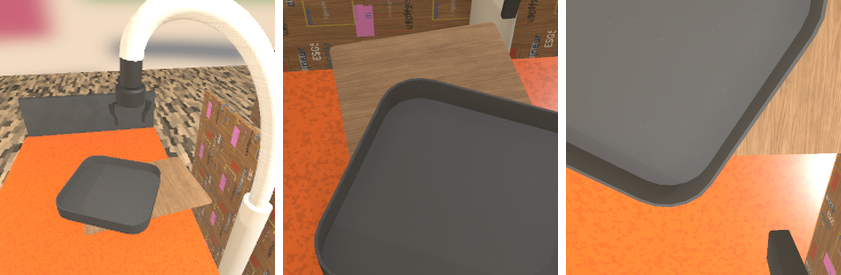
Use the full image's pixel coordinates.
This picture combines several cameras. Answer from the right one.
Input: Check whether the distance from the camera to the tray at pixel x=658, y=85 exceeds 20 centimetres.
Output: yes
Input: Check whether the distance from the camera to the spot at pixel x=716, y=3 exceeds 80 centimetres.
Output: no
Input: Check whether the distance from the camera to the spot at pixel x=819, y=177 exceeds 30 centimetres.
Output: yes
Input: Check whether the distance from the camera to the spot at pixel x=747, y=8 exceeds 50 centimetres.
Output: no
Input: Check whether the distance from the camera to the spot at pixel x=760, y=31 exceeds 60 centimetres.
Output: no
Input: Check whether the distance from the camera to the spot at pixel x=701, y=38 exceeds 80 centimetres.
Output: no
